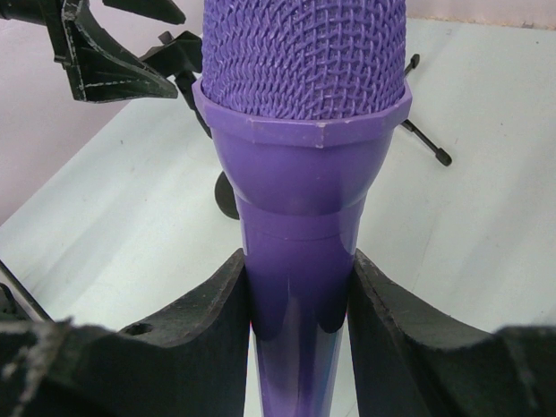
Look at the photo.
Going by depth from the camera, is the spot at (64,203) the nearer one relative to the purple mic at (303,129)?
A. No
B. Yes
A. No
